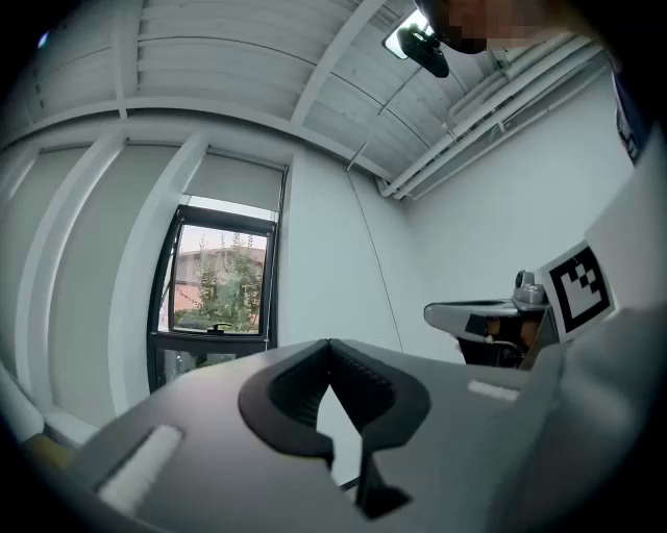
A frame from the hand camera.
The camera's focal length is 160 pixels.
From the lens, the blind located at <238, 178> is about 3.5 ft away.
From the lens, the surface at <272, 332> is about 2.9 ft away.
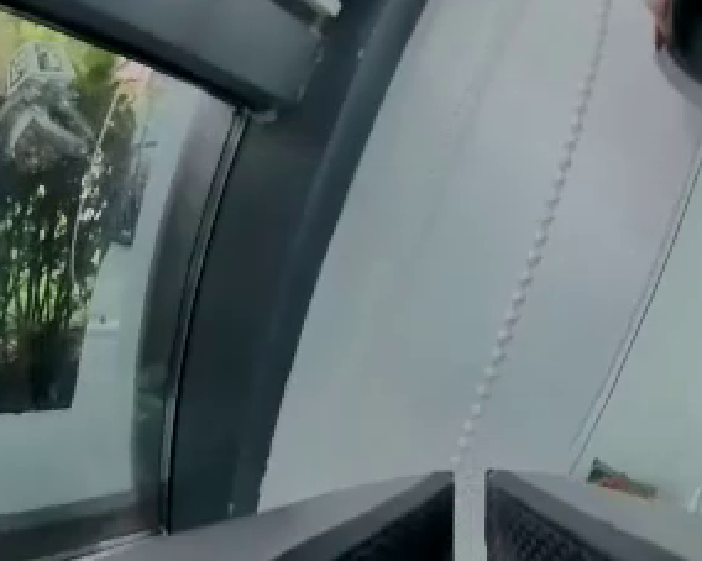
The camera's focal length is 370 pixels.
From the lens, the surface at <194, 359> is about 1.3 ft away.
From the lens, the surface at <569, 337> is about 0.6 ft away.
